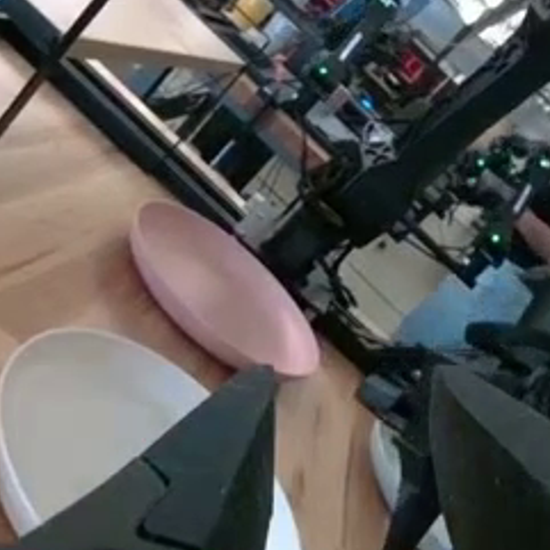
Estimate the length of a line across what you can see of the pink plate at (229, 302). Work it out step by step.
True size: about 19.0 cm
Opposite edges: (139, 213), (302, 376)
Size in the image = sqrt((302 - 139)^2 + (376 - 213)^2) = 231 px
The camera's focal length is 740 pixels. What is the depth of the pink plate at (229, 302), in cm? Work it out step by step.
Depth = focal length * true size / size in the image = 740 * 19.0 / 231 = 60.9 cm
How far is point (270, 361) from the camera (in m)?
0.612
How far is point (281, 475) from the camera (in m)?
0.499
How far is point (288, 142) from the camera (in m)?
1.791
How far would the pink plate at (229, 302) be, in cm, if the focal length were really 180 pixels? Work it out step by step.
Depth = focal length * true size / size in the image = 180 * 19.0 / 231 = 14.8 cm
